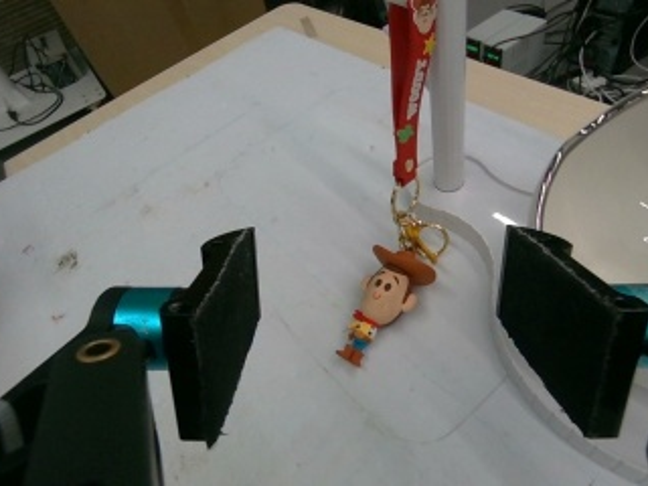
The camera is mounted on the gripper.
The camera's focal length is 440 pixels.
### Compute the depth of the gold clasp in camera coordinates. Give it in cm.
26.6 cm

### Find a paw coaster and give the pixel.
I don't see a paw coaster.

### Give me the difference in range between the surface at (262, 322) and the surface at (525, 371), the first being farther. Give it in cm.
6.4 cm

